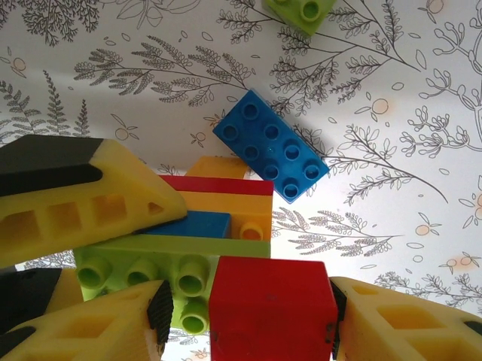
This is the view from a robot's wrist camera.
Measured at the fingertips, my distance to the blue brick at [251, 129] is 3.7 inches.
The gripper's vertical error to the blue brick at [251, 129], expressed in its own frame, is 1.1 inches up.
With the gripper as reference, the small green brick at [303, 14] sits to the right.
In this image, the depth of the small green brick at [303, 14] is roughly 5.4 inches.
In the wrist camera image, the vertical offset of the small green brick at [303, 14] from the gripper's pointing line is 3.3 inches up.
